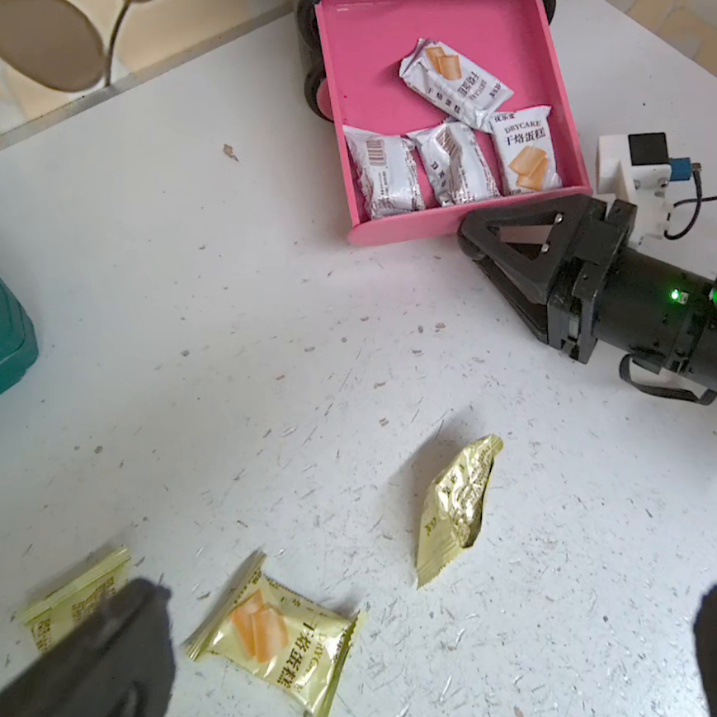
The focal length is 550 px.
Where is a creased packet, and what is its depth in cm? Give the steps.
Pixel: (273, 632)
Endpoints: (222, 602), (340, 677)
Span in the image = √((340 − 222)² + (677 − 602)²) = 140 px
Actual span ≈ 7.1 cm
Depth = focal length × actual span / span in the image = 550 × 7.1 / 140 = 27.9 cm
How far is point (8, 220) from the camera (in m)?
0.40
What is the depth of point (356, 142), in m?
0.39
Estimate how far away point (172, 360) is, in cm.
36.1
